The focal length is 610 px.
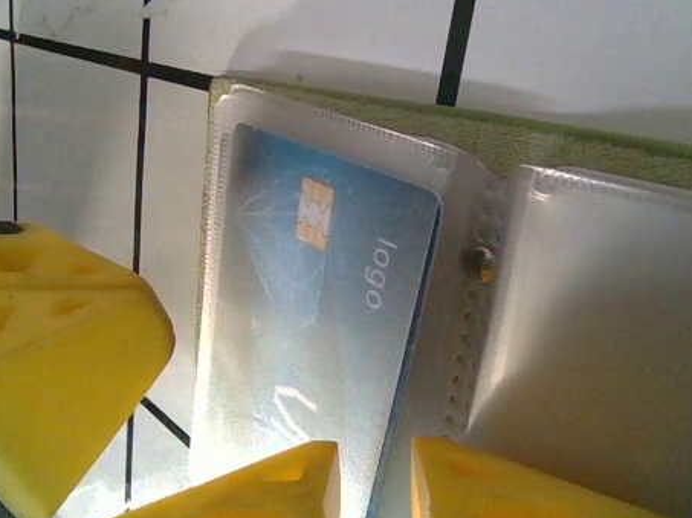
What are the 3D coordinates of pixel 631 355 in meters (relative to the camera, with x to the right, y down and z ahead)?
(0.036, 0.012, 0.076)

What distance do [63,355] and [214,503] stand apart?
44 mm

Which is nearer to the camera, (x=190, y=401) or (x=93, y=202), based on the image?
(x=190, y=401)

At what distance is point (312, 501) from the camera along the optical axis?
0.071m

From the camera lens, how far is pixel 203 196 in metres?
0.148

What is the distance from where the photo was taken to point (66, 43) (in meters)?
0.195

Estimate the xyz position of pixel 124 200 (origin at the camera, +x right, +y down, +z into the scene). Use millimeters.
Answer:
(-66, -17, 182)

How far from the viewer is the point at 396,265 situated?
9.5 centimetres

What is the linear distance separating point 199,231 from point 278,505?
0.097 metres

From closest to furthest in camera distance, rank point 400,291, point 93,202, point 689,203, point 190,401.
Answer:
1. point 689,203
2. point 400,291
3. point 190,401
4. point 93,202

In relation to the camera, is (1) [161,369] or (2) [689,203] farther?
(1) [161,369]

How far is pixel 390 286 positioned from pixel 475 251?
1.6cm

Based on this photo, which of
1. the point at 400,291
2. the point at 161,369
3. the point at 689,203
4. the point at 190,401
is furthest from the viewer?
the point at 190,401

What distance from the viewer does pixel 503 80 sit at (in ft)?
0.300

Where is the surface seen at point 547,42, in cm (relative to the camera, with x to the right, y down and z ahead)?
(2.9, -3.1, 8.6)

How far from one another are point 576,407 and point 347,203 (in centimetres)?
4.7

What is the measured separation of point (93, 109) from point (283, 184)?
4.15 inches

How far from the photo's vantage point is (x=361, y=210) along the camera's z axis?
0.326 feet

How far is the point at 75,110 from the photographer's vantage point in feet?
0.648

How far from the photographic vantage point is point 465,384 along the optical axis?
92 millimetres

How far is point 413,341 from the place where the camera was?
3.75 inches

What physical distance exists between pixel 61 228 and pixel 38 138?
0.035m
